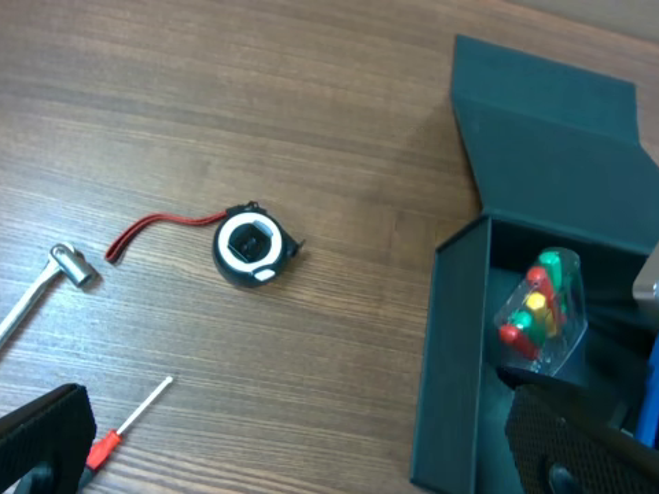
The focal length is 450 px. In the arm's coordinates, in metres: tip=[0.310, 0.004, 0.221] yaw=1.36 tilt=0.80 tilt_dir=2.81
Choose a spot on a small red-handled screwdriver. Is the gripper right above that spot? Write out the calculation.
Small red-handled screwdriver: pixel (103, 448)
Spot straight below the gripper: (259, 405)
Offset right in the image: about -0.099 m
Offset up in the image: about -0.027 m
Image right, in the arm's axes = (cos(yaw), sin(yaw)) = (cos(1.36), sin(1.36)) = (0.209, 0.978)
Image up, in the arm's axes = (-sin(yaw), cos(yaw)) = (-0.978, 0.209)
Move = offset right * image right + offset up * image up = -0.099 * (0.209, 0.978) + (-0.027) * (-0.978, 0.209) = (0.006, -0.102) m
Goal = tip + move = (0.310, 0.004) + (0.006, -0.102) = (0.316, -0.098) m
Length of the move = sqrt(0.006^2 + (-0.102)^2) = 0.102 m
Lined up (within 0.02 m)? 0.102 >= 0.02, so no
